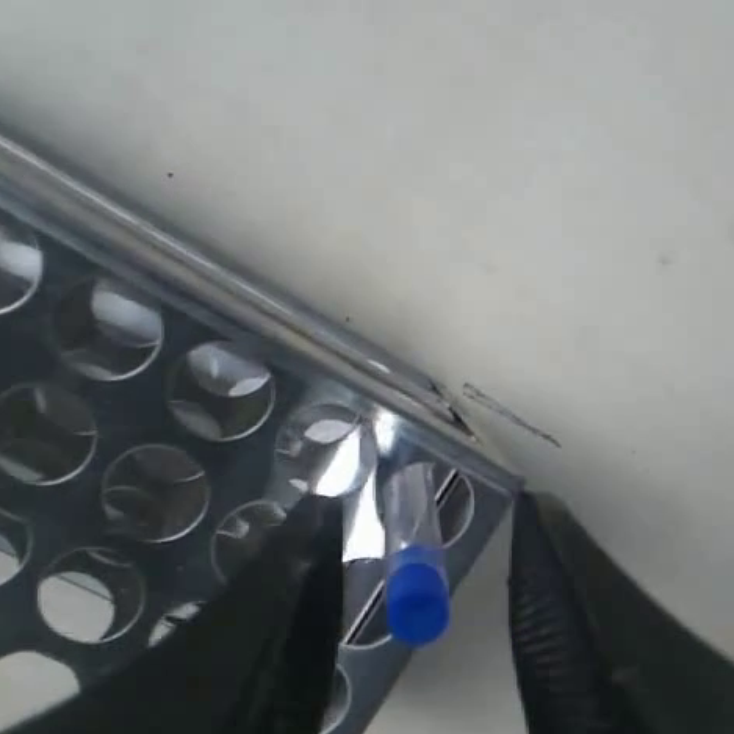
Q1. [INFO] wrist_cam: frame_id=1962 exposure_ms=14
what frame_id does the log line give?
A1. The log line gives frame_id 1962.

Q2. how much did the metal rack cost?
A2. Can't tell from the photo

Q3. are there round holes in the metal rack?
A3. Yes, lots of them

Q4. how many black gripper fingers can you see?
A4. Two

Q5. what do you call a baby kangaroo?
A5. A joey

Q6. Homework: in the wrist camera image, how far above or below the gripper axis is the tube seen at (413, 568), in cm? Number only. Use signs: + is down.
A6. 2.1

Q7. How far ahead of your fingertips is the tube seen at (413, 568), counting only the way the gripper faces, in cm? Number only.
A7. 2.4

